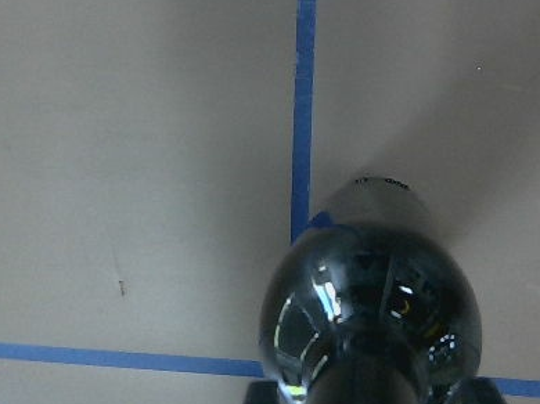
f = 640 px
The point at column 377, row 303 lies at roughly 18 centimeters from the camera.
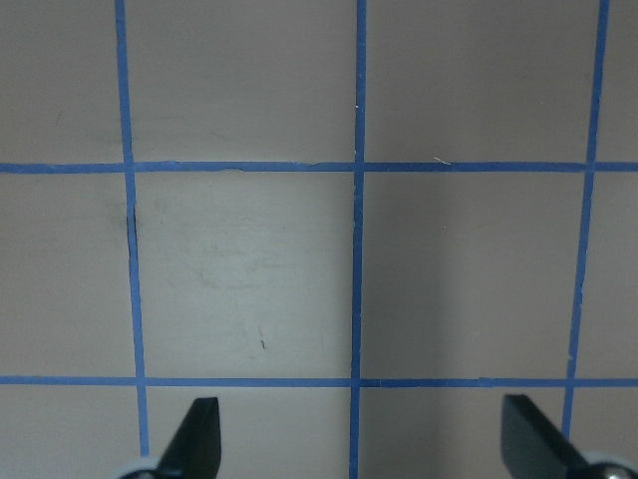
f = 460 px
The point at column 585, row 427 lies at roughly 52 centimeters from the camera.
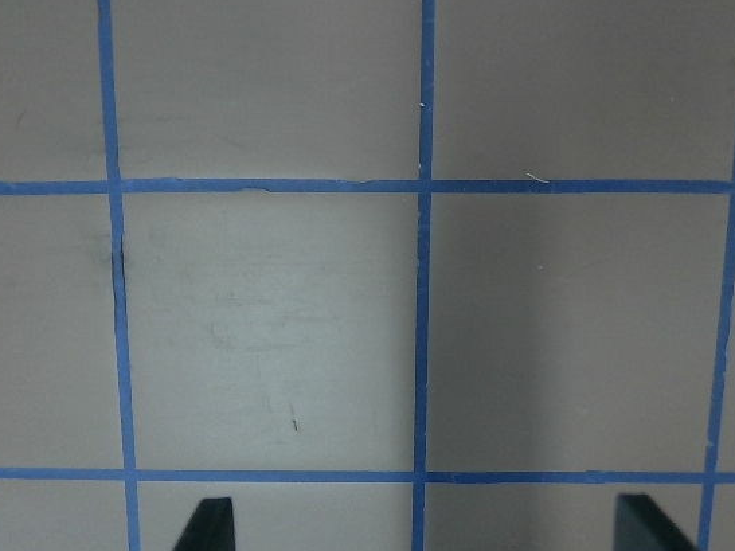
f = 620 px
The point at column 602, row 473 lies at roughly 51 centimeters from the camera.
